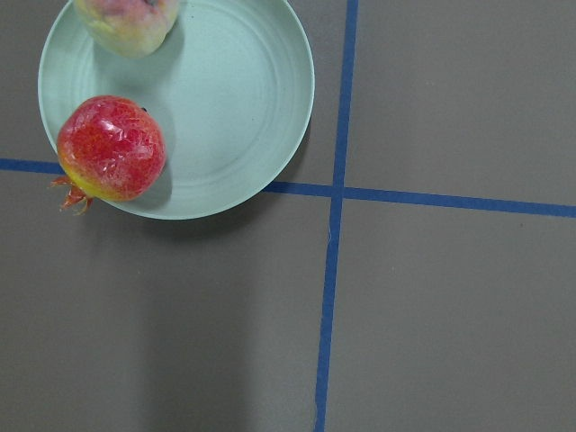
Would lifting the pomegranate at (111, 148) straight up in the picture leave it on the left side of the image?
yes
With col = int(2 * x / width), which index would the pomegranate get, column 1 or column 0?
column 0
